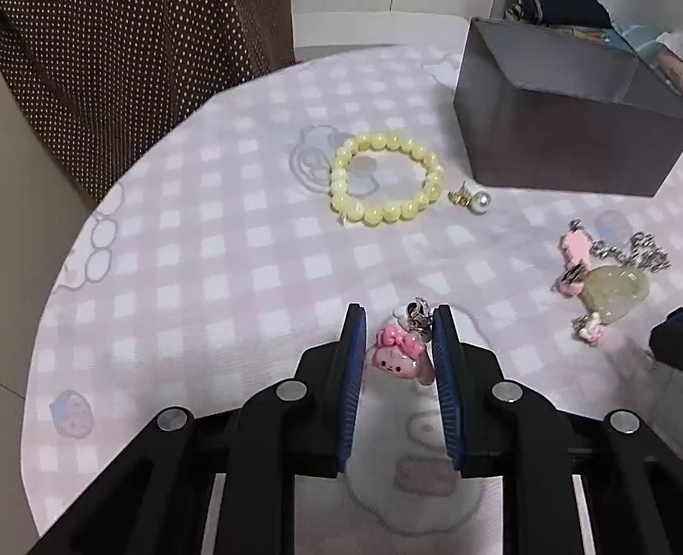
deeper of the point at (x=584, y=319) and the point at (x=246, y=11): the point at (x=246, y=11)
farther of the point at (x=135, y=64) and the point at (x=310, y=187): the point at (x=135, y=64)
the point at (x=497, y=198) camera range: 20.3cm
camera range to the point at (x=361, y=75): 27.1cm
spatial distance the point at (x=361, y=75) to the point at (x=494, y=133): 13.9cm
